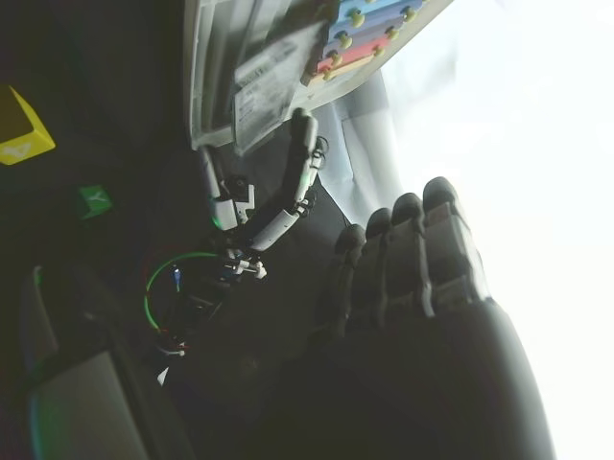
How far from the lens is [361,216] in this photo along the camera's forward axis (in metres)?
0.609
